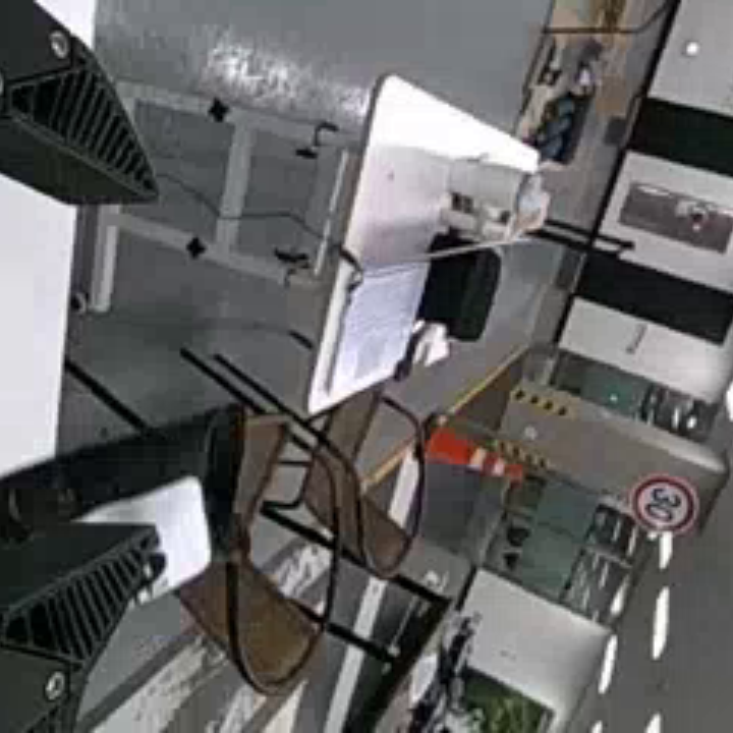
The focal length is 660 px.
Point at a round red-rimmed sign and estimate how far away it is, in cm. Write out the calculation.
Location: (664, 496)
Edges: (630, 505), (697, 505)
Apparent size = 697 - 630 = 67 px
Real size ≈ 44.5 cm
Depth = focal length · real size / apparent size = 660 · 44.5 / 67 = 438.4 cm
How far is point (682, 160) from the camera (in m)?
8.63
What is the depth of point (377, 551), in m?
2.27
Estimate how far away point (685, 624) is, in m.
6.49
